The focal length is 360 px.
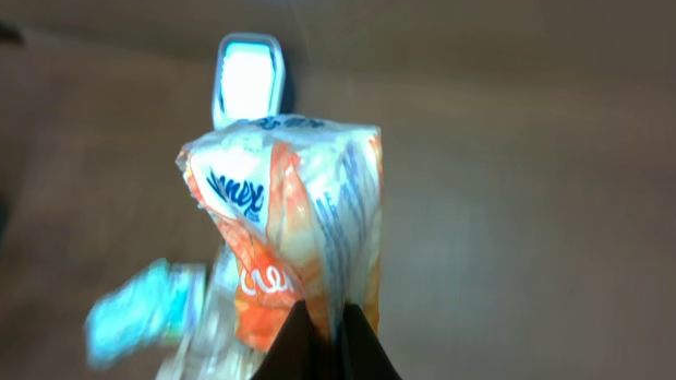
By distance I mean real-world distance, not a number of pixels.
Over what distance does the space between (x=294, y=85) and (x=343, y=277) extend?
0.483 m

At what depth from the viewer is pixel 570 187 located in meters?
0.433

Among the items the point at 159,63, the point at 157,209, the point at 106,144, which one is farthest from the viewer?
the point at 159,63

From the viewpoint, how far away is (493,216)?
0.435 meters

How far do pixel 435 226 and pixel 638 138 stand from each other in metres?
0.279

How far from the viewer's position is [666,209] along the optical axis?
1.350 feet

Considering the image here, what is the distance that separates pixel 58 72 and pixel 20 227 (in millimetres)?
275

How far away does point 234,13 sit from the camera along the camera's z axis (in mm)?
463

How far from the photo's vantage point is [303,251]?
8.2cm

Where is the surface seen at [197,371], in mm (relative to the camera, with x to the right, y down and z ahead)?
(-158, 205, 395)

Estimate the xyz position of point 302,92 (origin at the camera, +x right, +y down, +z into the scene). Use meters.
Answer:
(-0.053, -0.145, 0.527)

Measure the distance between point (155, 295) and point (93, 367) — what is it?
13.4cm

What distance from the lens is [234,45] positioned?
467 mm

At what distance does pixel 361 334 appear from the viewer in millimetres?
73

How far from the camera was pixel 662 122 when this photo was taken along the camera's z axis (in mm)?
443

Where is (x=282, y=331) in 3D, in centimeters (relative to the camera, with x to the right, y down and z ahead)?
(-1.2, 3.0, 7.5)

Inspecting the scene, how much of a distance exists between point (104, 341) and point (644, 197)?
669 millimetres

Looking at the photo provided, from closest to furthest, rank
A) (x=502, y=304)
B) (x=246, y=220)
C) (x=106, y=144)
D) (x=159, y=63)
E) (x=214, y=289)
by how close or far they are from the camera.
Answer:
(x=246, y=220), (x=502, y=304), (x=214, y=289), (x=106, y=144), (x=159, y=63)

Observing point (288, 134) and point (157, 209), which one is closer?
point (288, 134)

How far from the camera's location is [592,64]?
0.402 m

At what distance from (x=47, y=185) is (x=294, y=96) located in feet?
1.325

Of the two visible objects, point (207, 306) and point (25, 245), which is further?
point (25, 245)
